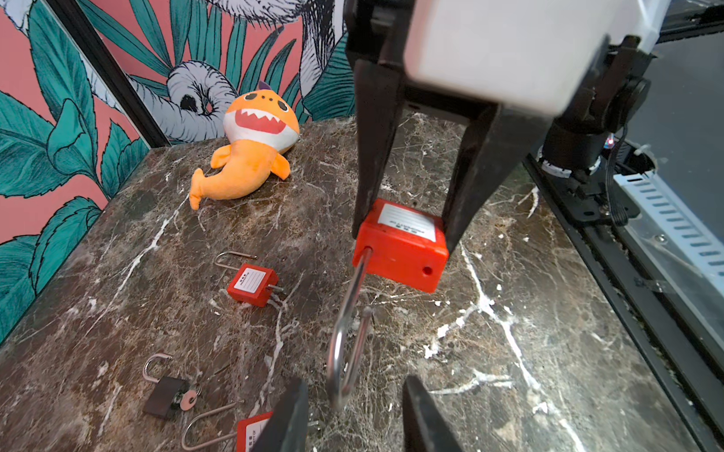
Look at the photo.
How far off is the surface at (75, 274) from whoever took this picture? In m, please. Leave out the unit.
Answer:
0.426
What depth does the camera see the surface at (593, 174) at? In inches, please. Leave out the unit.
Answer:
15.2
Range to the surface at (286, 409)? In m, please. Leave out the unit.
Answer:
0.078
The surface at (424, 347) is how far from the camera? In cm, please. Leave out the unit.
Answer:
29.0
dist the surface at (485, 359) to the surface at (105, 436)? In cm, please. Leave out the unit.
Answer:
36.7
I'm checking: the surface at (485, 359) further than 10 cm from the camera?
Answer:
yes
